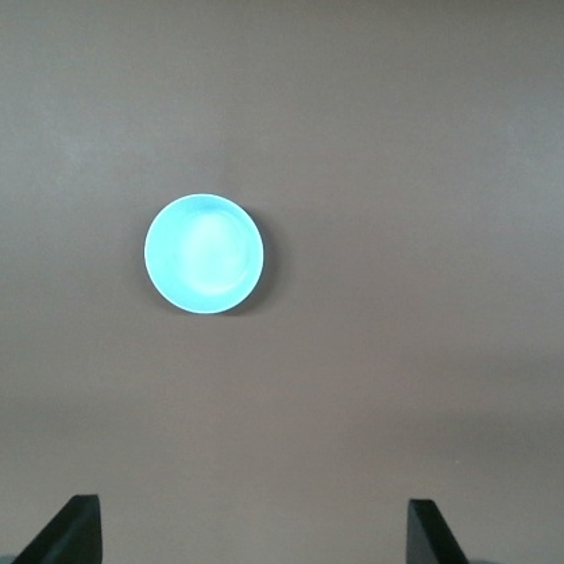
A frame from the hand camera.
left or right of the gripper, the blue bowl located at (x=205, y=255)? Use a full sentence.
With respect to the fingers, the blue bowl located at (x=205, y=255) is located on the left.
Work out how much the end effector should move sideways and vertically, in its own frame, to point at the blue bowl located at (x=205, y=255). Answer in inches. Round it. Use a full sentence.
The in-plane displacement from the gripper axis to the blue bowl located at (x=205, y=255) amounts to 3 in to the left and 3 in up.
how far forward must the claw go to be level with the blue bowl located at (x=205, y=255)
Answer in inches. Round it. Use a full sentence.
The forward distance from the fingertips along the gripper's axis to the blue bowl located at (x=205, y=255) is 16 in.
